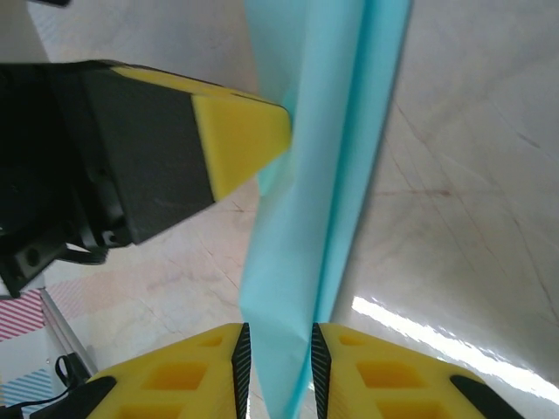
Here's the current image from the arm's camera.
To line the gripper up with the thin turquoise paper sheet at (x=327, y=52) in its own frame, it must move 7.0 cm up.
The along-axis distance from the fingertips to the thin turquoise paper sheet works out to 5.4 cm.
The TCP must translate sideways to align with the thin turquoise paper sheet, by 1.5 cm to the right.
